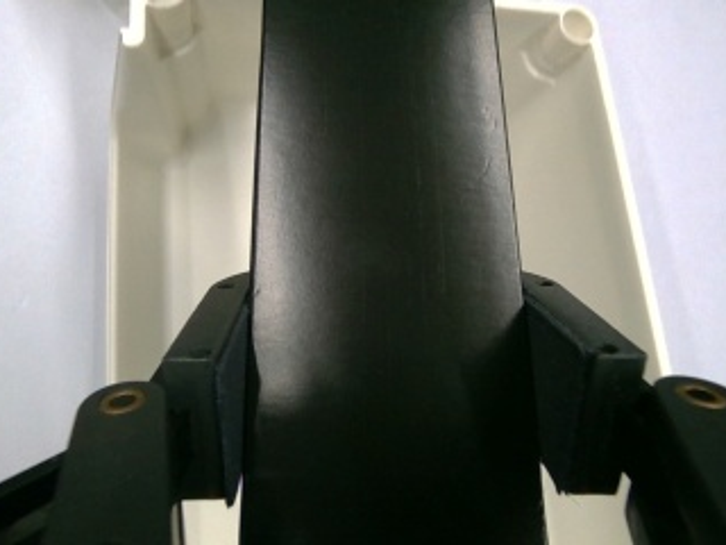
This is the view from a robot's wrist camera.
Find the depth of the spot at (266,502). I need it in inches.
2.8
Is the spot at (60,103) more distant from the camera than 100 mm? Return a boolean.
true
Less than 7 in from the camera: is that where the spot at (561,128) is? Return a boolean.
false
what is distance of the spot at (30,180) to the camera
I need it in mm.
222
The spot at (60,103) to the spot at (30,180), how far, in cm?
4.2
